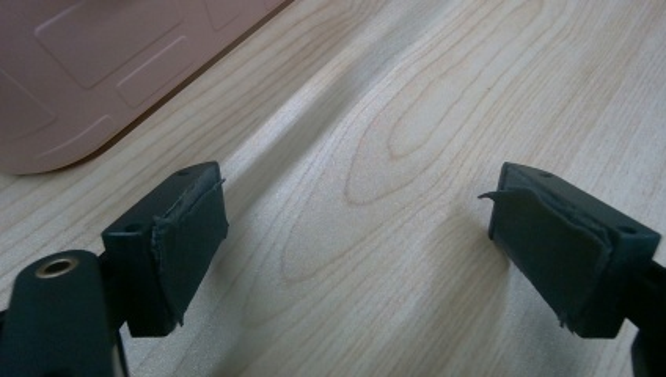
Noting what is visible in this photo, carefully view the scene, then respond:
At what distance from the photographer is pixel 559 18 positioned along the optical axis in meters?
0.141

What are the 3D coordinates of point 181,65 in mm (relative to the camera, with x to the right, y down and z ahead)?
(-51, -42, 114)

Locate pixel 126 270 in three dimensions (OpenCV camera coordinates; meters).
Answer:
(-0.038, 0.015, 0.062)

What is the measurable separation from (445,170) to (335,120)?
0.134 ft

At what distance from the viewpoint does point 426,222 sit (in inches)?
4.12

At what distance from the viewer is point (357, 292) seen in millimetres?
96

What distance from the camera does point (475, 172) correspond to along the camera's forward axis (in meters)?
0.112

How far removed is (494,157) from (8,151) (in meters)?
0.143

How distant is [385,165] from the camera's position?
112mm

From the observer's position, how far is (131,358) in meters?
0.089

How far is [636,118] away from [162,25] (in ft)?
0.532

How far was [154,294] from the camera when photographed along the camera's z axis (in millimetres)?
63

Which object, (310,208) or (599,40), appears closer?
(310,208)

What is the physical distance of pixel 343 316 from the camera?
0.093 meters

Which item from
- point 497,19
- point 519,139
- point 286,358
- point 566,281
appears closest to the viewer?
point 566,281

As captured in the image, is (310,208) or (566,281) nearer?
(566,281)

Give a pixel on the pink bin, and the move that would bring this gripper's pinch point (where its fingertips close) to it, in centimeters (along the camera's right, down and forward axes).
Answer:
[95,71], offset (-7.4, -3.4, -2.0)

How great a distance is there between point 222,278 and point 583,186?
11.8 centimetres
